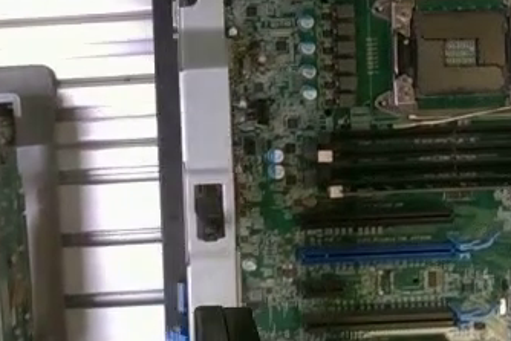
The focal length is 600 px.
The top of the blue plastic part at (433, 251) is 28 millimeters above the table.
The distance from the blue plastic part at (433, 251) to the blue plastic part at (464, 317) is 45 millimeters.
